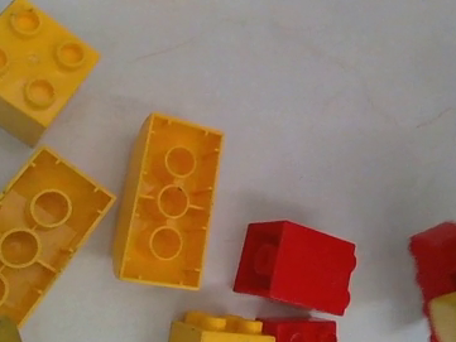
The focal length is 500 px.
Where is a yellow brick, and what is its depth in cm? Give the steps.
Location: (168, 193)
Edge pixels: (154, 283), (180, 119)
Size in the image = sqrt((180 - 154)^2 + (283 - 119)^2) = 166 px
Real size: about 6.3 cm
Depth = focal length * real size / size in the image = 500 * 6.3 / 166 = 19.0 cm
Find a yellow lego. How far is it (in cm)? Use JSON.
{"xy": [25, 67], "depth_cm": 15.5}
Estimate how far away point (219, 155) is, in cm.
20.2
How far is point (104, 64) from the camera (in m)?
0.207
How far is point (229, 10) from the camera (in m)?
0.242
